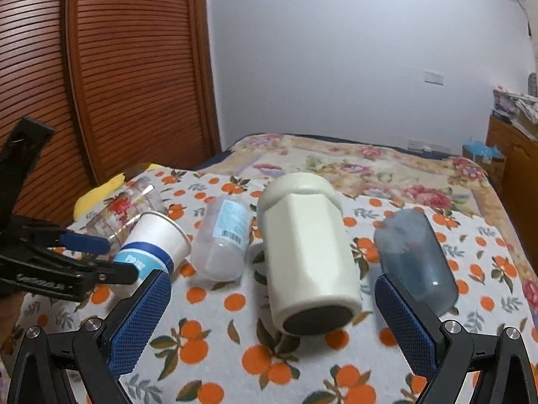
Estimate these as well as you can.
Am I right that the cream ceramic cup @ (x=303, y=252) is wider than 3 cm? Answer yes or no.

Yes

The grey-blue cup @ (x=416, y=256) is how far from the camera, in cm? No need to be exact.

18

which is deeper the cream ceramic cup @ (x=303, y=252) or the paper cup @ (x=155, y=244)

paper cup

